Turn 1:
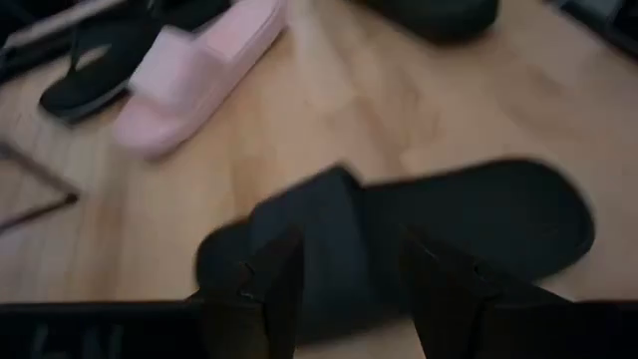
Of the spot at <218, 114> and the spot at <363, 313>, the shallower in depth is the spot at <363, 313>.
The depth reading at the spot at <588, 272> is 186 millimeters.
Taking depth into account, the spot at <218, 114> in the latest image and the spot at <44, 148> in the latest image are 246 millimeters apart.
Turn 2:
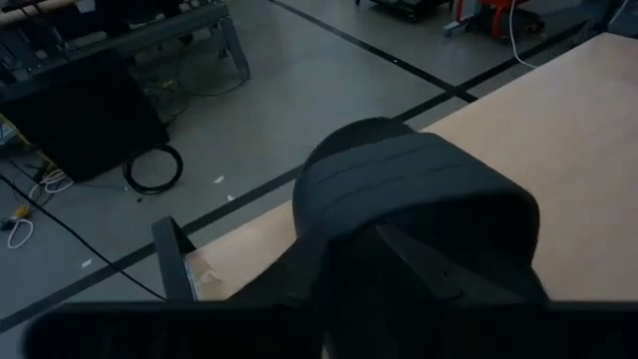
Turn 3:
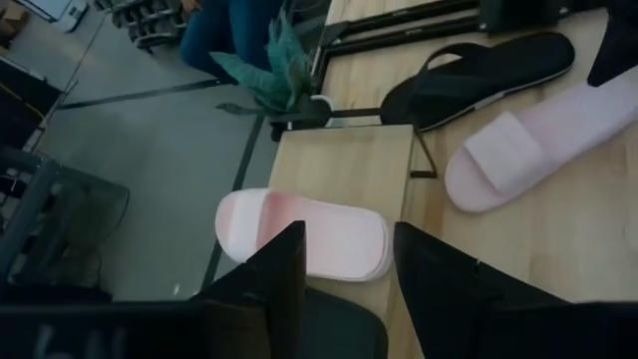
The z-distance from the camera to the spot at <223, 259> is 1723 millimeters.
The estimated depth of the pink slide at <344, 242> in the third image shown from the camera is 340 millimeters.
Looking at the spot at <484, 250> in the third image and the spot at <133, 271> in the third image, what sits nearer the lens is the spot at <484, 250> in the third image.
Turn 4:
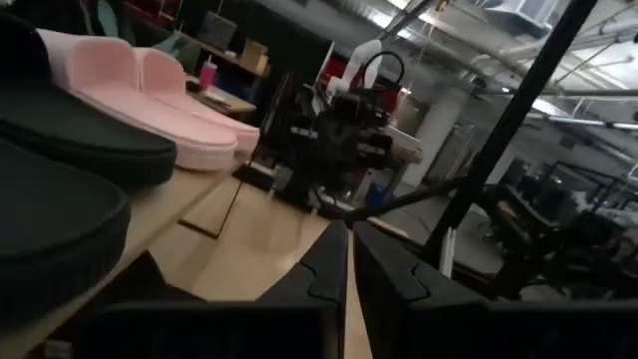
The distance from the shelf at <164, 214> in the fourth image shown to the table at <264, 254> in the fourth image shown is 319 millimeters.
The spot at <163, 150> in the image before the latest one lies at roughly 2391 millimeters from the camera.
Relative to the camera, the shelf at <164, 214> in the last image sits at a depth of 197 millimeters.
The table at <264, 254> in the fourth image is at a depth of 502 millimeters.
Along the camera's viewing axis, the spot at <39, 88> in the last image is 212 millimeters out.
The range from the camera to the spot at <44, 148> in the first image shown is 404 millimeters.
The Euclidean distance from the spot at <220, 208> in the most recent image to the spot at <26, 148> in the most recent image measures 439 millimeters.
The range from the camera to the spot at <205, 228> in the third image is 1875 millimeters.
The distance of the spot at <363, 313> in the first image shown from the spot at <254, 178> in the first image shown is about 160 millimeters.
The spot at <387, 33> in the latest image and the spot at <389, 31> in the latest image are 37 millimeters apart.
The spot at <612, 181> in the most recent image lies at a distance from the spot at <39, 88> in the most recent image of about 5969 millimeters.
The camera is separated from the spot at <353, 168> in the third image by 406 millimeters.
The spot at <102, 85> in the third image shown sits 3352 millimeters from the camera.
